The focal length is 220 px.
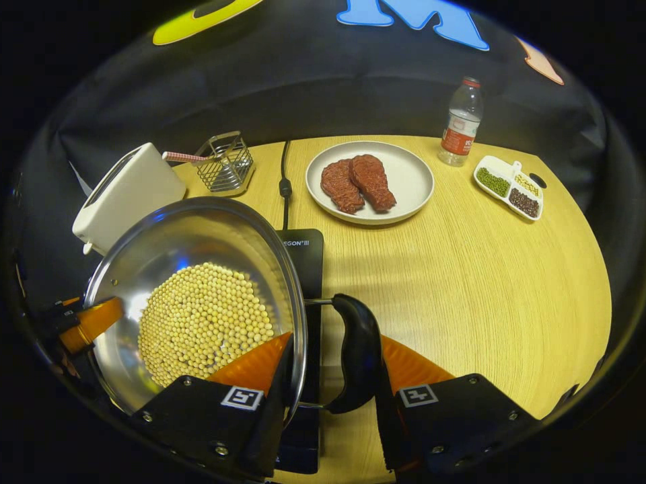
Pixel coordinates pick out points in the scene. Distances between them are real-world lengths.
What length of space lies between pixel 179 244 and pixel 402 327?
0.278m

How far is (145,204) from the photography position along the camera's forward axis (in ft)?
0.848

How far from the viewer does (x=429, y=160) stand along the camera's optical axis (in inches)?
14.83

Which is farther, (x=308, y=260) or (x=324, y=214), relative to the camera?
(x=324, y=214)

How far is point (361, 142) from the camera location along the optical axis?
37.6 centimetres

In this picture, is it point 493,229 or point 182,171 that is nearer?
point 493,229

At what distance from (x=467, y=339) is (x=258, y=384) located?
239mm

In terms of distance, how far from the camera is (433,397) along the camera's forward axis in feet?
0.171

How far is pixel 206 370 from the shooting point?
0.147 meters

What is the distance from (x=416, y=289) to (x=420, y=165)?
0.806 ft

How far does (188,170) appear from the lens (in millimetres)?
450

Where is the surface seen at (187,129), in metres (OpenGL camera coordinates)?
(-0.323, 0.306, -0.373)

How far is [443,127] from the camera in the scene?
403 millimetres

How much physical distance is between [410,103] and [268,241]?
1.559 ft

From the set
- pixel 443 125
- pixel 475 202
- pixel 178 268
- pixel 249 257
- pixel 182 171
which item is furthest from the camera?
pixel 182 171

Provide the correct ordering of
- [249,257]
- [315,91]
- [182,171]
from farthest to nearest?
[182,171] > [315,91] > [249,257]

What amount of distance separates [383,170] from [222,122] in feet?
1.240

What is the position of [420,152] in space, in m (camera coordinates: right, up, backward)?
(0.207, 0.218, -0.395)

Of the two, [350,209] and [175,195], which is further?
[175,195]

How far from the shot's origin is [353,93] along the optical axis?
0.358 metres

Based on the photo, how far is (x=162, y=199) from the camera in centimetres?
30.1

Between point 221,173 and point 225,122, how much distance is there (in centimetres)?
15.8

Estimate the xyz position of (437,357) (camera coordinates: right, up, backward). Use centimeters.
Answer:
(12.9, -14.9, -18.8)
